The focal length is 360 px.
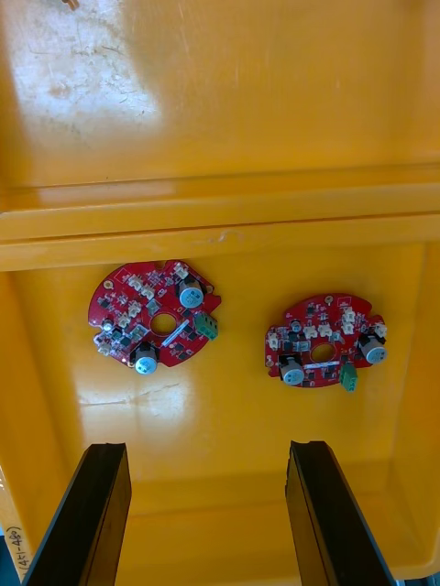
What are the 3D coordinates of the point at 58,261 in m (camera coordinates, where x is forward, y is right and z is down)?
(0.188, -0.080, -0.012)

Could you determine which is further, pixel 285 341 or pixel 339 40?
pixel 285 341

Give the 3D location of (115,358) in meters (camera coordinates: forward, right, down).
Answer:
(0.273, -0.072, 0.056)

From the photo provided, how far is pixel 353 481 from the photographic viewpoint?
34.5 cm

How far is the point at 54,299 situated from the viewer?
25.9 centimetres

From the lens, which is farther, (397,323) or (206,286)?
(397,323)

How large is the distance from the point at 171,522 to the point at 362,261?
0.966 feet

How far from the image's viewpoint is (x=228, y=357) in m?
0.287

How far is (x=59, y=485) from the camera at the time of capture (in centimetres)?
31.3

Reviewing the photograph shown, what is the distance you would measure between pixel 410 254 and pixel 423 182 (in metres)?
0.094

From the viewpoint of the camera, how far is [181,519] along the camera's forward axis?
34.0cm

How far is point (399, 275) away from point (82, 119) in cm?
24.5

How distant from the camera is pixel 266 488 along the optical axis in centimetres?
34.3

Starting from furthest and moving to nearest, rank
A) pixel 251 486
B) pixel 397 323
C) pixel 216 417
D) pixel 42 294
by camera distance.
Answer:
pixel 251 486
pixel 216 417
pixel 397 323
pixel 42 294

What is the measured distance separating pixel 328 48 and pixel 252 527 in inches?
15.26

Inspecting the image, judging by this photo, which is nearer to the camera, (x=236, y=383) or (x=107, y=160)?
(x=107, y=160)

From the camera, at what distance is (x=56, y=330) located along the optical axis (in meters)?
0.269

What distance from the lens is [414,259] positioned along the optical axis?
26.5cm

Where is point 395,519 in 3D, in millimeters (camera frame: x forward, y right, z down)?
(325, 168, 216)

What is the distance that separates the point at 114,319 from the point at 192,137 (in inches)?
5.28

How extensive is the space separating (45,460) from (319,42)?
1.187ft

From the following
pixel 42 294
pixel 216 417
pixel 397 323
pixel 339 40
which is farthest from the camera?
pixel 216 417

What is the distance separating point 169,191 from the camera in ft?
0.661
